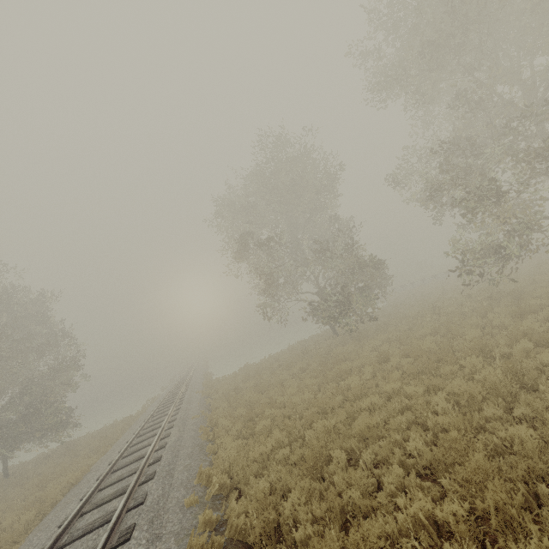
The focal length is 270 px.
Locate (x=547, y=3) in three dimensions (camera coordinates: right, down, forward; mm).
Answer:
(13452, -13368, 13516)

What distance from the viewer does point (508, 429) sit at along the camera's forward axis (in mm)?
5203

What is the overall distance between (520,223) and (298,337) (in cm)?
3315

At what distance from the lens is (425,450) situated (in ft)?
16.5

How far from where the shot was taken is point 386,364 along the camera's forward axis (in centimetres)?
1162

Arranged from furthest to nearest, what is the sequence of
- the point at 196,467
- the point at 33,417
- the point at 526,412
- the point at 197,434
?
the point at 33,417 → the point at 197,434 → the point at 196,467 → the point at 526,412

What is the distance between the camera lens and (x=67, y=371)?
20781mm

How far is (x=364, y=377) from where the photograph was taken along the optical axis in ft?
34.7

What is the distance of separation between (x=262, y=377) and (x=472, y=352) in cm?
1287

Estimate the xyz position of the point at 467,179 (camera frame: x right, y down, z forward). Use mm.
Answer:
(9392, -4602, 13328)

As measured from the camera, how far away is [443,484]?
452 centimetres

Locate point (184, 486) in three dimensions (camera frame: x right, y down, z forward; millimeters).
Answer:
(-2397, 5677, 7340)

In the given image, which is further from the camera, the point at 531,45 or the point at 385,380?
the point at 531,45

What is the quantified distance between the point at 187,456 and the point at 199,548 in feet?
17.7

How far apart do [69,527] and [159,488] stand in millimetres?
2279

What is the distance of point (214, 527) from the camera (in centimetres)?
546

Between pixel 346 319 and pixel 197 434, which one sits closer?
pixel 197 434

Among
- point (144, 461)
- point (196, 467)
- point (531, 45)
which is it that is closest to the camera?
point (196, 467)

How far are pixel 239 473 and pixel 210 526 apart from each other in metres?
1.55

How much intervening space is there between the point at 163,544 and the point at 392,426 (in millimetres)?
5371

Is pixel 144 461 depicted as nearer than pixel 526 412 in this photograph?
No
